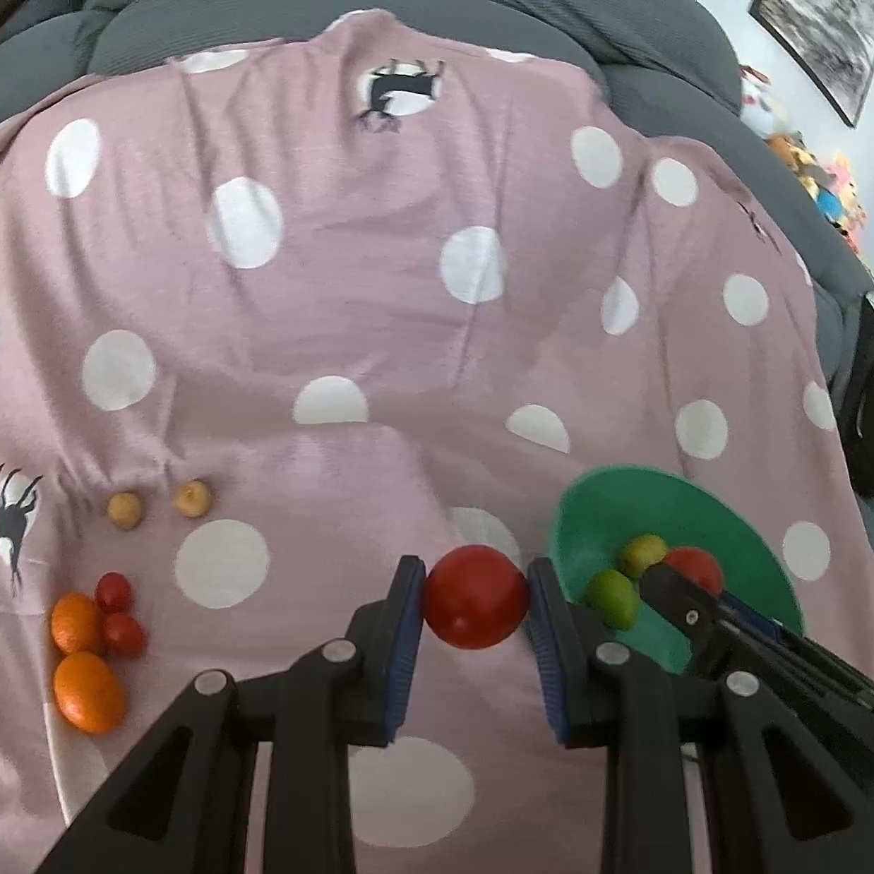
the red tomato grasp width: 3 cm.
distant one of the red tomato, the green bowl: The green bowl.
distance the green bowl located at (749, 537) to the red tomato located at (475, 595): 29 cm.
